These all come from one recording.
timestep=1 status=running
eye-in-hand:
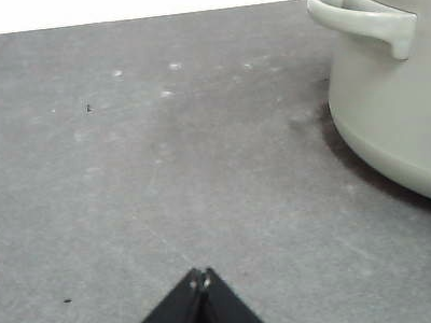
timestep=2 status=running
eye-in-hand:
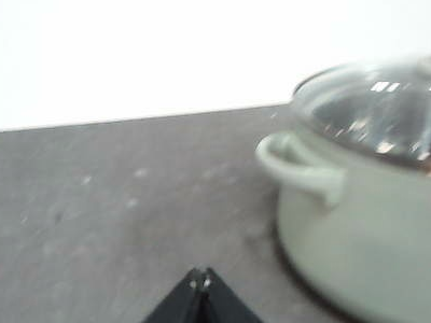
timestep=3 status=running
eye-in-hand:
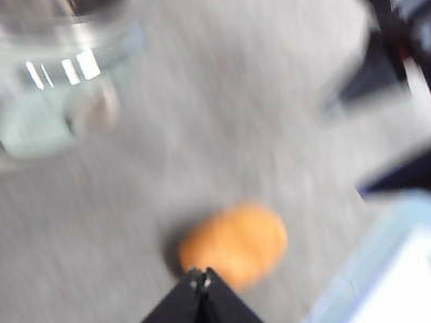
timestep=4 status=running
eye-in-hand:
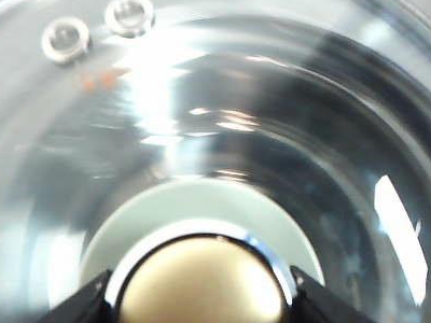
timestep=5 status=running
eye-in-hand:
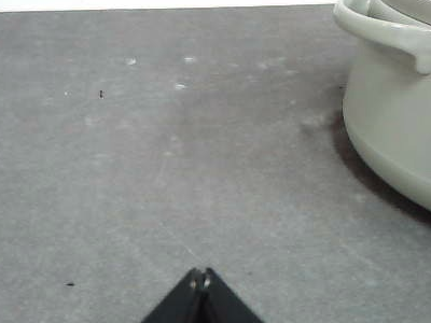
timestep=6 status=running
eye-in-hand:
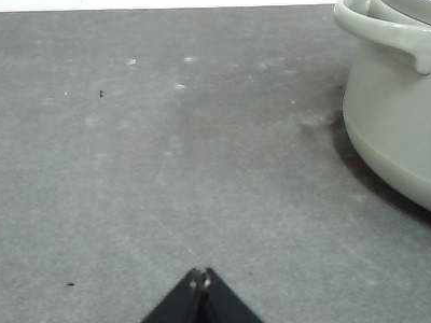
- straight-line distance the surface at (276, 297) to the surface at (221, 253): 4.4 cm
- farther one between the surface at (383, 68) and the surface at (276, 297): the surface at (383, 68)
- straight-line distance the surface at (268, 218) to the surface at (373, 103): 10.1 cm
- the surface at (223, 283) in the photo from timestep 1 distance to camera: 11.7 cm
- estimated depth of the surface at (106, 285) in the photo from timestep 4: 12.4 cm
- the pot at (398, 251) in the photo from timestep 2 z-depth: 30.1 cm
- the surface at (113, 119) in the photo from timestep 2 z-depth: 76.1 cm
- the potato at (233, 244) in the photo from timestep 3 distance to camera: 36.3 cm
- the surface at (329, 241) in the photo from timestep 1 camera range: 29.6 cm
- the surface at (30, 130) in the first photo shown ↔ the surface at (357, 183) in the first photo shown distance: 28.4 cm
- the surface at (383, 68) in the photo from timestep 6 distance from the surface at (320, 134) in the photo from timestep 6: 11.3 cm
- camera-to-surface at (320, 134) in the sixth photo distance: 41.3 cm
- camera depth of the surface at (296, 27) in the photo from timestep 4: 19.4 cm
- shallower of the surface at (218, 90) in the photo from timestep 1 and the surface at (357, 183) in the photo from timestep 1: the surface at (357, 183) in the photo from timestep 1
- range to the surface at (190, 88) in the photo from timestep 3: 49.2 cm
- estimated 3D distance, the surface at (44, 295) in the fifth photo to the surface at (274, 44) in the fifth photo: 42.9 cm
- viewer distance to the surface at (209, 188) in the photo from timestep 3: 42.8 cm
